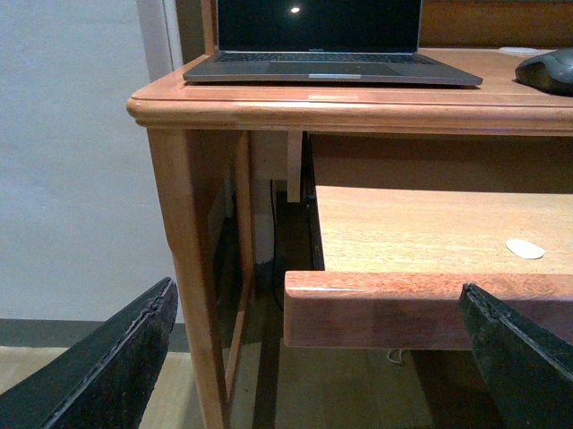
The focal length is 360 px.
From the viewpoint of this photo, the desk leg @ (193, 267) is 41.1 cm away.
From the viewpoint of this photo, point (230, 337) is 96.2 cm away.
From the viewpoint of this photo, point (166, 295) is 9.2 cm away.
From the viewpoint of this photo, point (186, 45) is 65.8 cm away.
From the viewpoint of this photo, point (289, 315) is 19.9 cm away.
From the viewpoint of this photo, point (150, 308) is 8.4 cm away.
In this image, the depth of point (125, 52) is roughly 55.2 cm.
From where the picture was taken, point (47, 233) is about 72.1 cm away.
